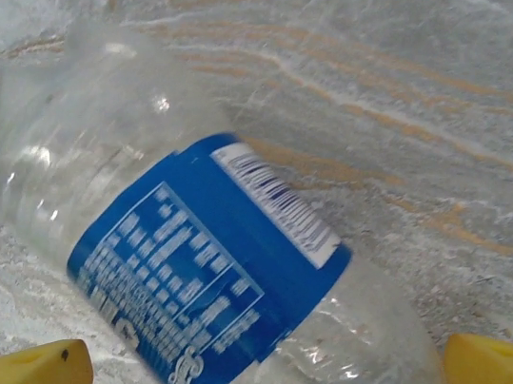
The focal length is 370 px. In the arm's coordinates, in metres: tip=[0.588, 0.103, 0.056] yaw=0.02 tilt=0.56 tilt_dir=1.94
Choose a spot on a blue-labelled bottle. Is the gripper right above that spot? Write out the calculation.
Blue-labelled bottle: at (205, 280)
Going straight down, the gripper lands at: (267, 354)
Error right in the image: about -0.006 m
Error up in the image: about 0.021 m
Image right, in the arm's axes = (cos(yaw), sin(yaw)) = (cos(0.02), sin(0.02)) = (1.000, 0.020)
Image up, in the arm's axes = (-sin(yaw), cos(yaw)) = (-0.020, 1.000)
Move = error right * image right + error up * image up = -0.006 * (1.000, 0.020) + 0.021 * (-0.020, 1.000) = (-0.006, 0.021) m
Goal = tip + move = (0.588, 0.103) + (-0.006, 0.021) = (0.582, 0.124) m
Distance to move = sqrt((-0.006)^2 + 0.021^2) = 0.022 m
Lined up (within 0.02 m)? 0.022 >= 0.02, so no
